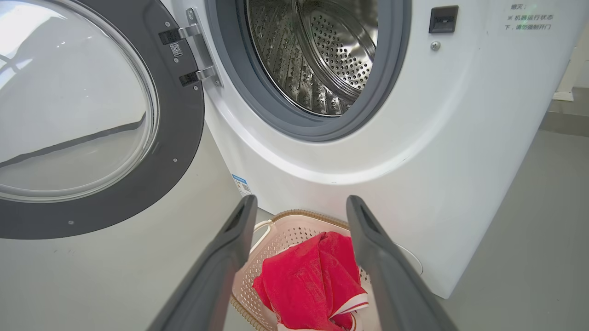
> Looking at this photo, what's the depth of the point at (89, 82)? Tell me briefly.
About 0.372 m.
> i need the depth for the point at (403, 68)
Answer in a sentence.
The camera is 0.267 m from the point at (403, 68).
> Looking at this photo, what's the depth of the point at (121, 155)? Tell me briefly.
0.440 m.
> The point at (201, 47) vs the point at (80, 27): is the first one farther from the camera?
yes
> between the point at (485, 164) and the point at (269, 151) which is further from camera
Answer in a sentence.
The point at (269, 151) is the farther one.
